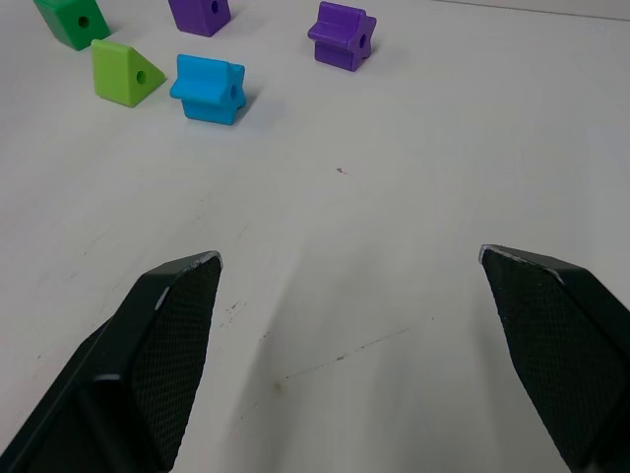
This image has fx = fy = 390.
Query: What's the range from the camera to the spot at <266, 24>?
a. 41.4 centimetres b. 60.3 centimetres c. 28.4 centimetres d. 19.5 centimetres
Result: c.
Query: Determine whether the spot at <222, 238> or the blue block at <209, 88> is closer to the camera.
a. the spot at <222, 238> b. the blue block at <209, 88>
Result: a.
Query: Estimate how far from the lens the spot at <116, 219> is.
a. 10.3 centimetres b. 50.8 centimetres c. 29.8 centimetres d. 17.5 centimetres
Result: d.
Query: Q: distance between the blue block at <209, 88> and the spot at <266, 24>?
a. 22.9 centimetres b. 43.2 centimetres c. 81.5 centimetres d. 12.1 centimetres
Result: d.
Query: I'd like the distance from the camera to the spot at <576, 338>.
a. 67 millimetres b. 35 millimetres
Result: a.
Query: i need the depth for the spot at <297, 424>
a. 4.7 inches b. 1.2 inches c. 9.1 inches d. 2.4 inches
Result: a.
